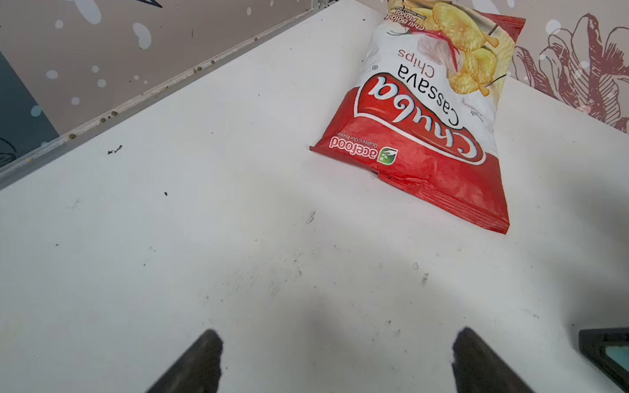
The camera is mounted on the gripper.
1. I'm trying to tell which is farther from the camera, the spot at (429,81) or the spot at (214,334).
spot at (429,81)
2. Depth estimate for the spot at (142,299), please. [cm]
19.7
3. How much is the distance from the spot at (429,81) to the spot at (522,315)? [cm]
20.4
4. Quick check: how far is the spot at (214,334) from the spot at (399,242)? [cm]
17.5
